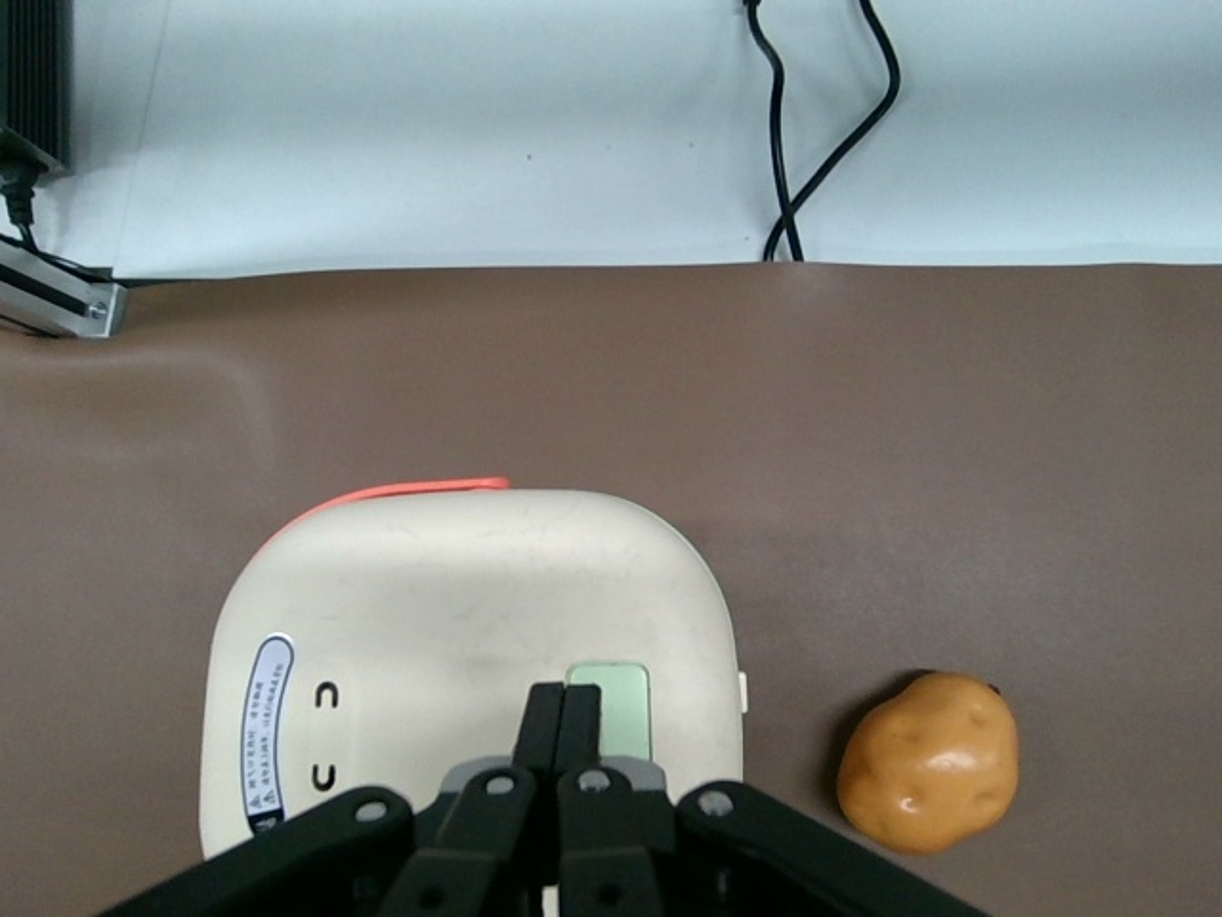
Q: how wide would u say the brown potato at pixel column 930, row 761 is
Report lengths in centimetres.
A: 9.0 centimetres
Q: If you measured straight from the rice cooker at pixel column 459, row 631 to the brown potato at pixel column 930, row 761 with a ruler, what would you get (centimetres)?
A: 22.5 centimetres
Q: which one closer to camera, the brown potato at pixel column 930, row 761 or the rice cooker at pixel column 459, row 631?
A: the rice cooker
